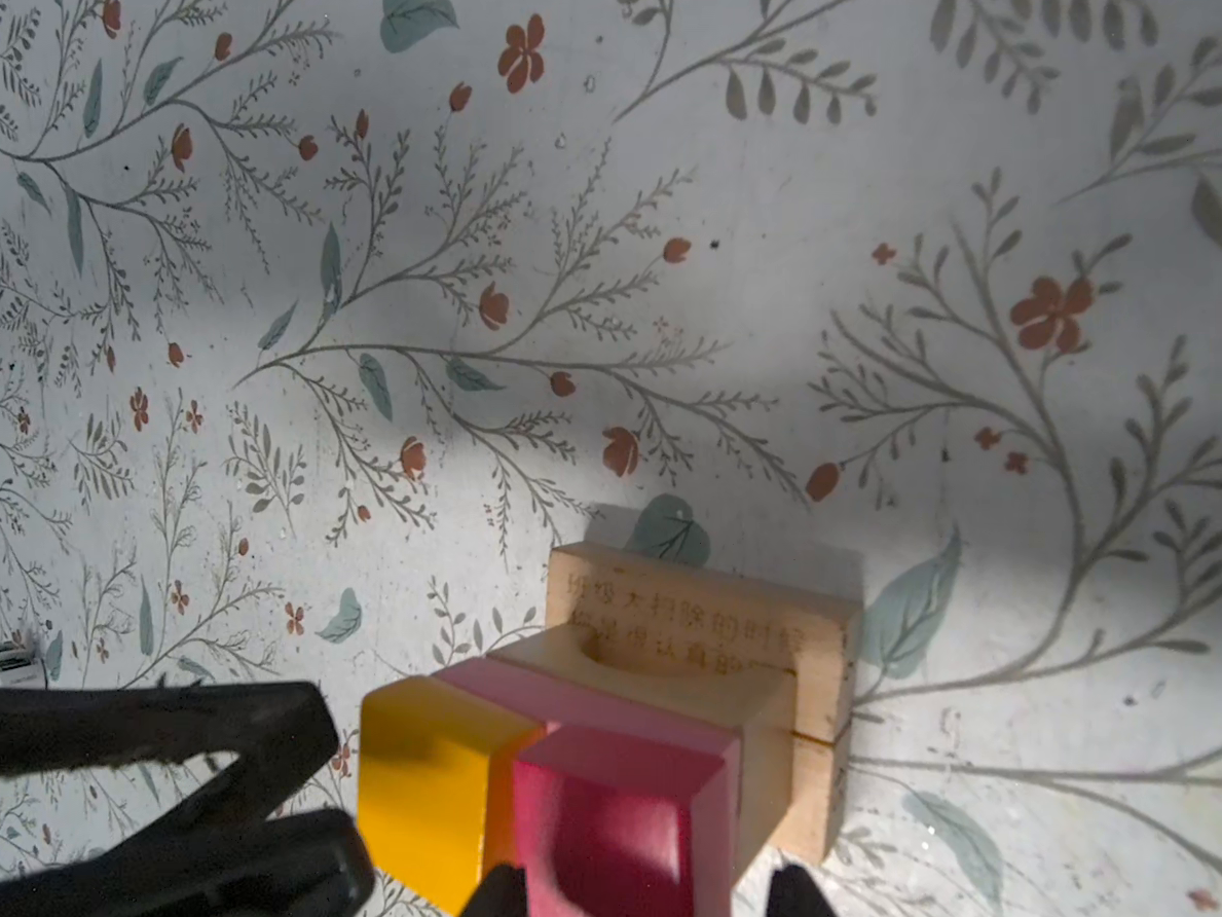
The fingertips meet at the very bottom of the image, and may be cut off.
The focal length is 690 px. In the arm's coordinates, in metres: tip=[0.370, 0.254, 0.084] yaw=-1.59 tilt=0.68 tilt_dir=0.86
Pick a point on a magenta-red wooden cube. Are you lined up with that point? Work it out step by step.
Magenta-red wooden cube: at (625, 869)
Where the gripper would land if lowered vertically: (641, 903)
Error right in the picture ≈ -0.002 m
Error up in the picture ≈ 0.005 m
Picture right, in the arm's axes = (cos(yaw), sin(yaw)) = (cos(-1.59), sin(-1.59)) = (-0.019, -1.000)
Picture up, in the arm's axes = (-sin(yaw), cos(yaw)) = (1.000, -0.019)
Move = error right * picture right + error up * picture up = -0.002 * (-0.019, -1.000) + 0.005 * (1.000, -0.019) = (0.005, 0.002) m
Goal = tip + move = (0.370, 0.254) + (0.005, 0.002) = (0.375, 0.256) m
Length of the move = sqrt(0.005^2 + 0.002^2) = 0.005 m
Lined up (within 0.02 m)? 0.005 < 0.02, so yes
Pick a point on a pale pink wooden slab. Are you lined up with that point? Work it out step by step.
Pale pink wooden slab: at (584, 706)
Where the gripper would land if lowered vertically: (641, 903)
Error right in the picture ≈ -0.023 m
Error up in the picture ≈ 0.017 m
Picture right, in the arm's axes = (cos(yaw), sin(yaw)) = (cos(-1.59), sin(-1.59)) = (-0.019, -1.000)
Picture up, in the arm's axes = (-sin(yaw), cos(yaw)) = (1.000, -0.019)
Move = error right * picture right + error up * picture up = -0.023 * (-0.019, -1.000) + 0.017 * (1.000, -0.019) = (0.017, 0.023) m
Goal = tip + move = (0.370, 0.254) + (0.017, 0.023) = (0.387, 0.277) m
Length of the move = sqrt(0.017^2 + 0.023^2) = 0.029 m
Lined up (within 0.02 m)? 0.029 >= 0.02, so no
